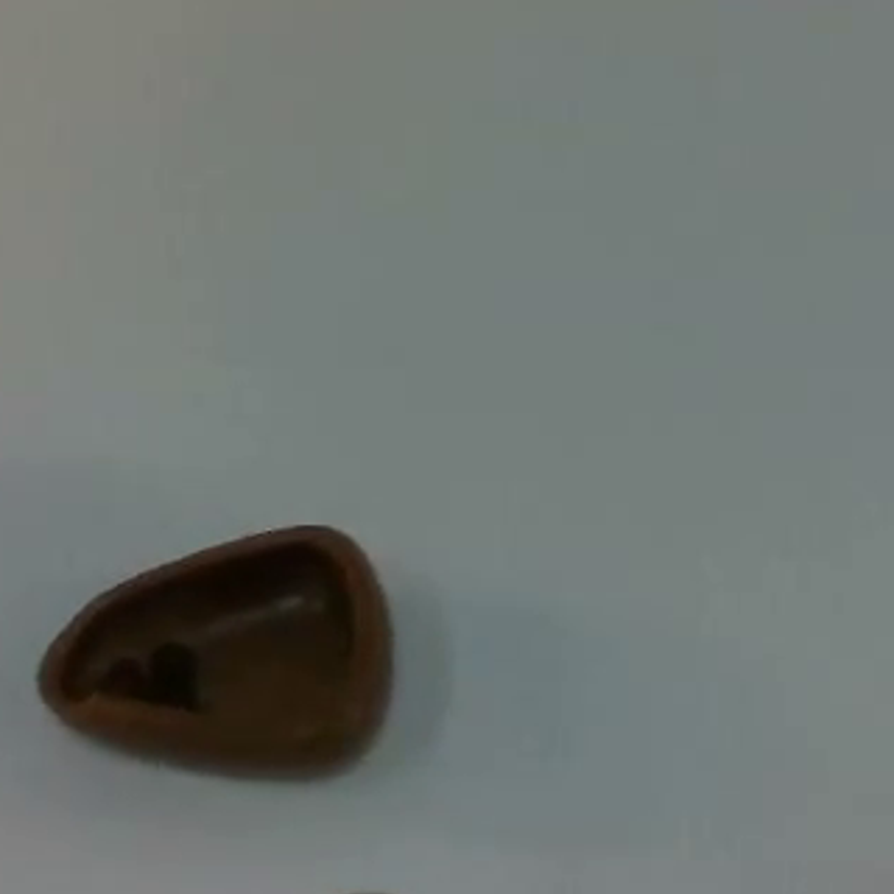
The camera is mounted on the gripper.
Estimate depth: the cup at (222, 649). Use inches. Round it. Roughly 19 inches from the viewpoint.
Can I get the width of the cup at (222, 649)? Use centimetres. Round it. Around 6 centimetres, I'd say.
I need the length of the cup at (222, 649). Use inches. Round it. 4 inches end to end.
